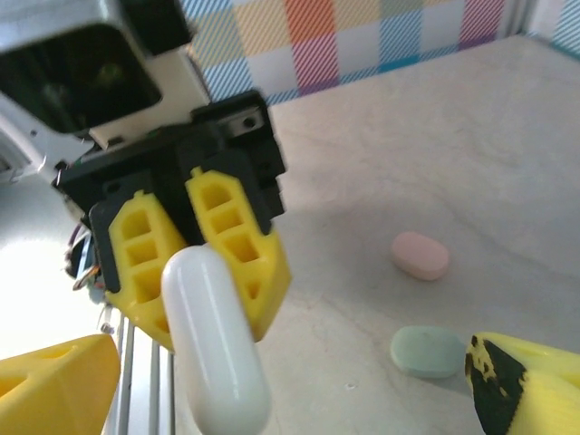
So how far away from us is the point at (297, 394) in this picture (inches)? 12.7 inches.
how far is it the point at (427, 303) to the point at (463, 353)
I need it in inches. 2.6 inches.
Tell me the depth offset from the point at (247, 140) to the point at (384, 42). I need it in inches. 20.7 inches.
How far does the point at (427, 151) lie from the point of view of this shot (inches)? 20.0 inches.
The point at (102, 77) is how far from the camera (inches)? 4.1 inches.
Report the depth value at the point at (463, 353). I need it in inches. 11.9 inches.
